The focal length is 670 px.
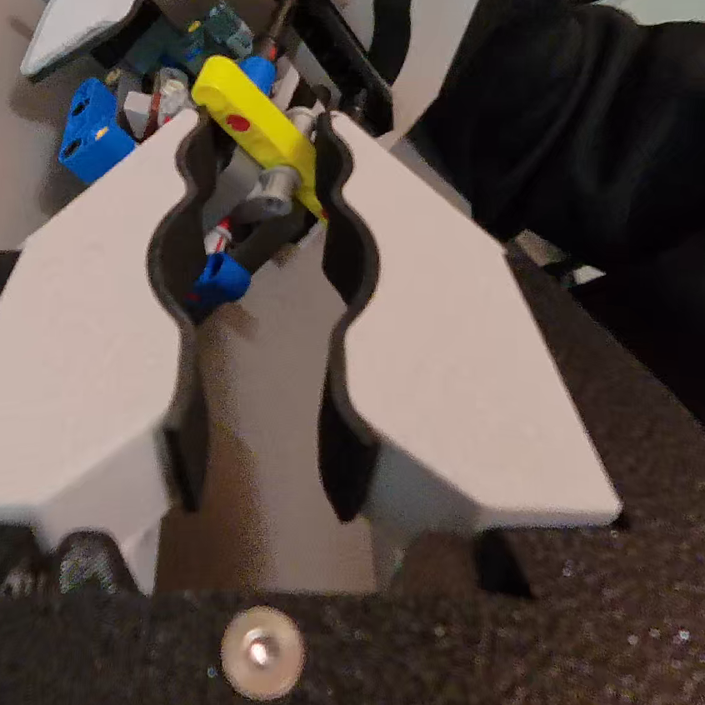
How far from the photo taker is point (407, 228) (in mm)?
101

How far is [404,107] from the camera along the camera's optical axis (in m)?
0.19

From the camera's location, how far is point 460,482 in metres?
0.07

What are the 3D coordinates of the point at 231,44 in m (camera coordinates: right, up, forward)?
(-0.029, 0.073, 0.146)

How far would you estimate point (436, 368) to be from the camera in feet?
0.27

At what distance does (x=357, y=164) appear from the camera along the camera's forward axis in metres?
0.11

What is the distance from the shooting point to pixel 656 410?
8.2 cm

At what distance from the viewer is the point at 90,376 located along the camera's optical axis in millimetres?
76

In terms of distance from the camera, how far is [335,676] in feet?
0.18

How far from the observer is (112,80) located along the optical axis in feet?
0.51
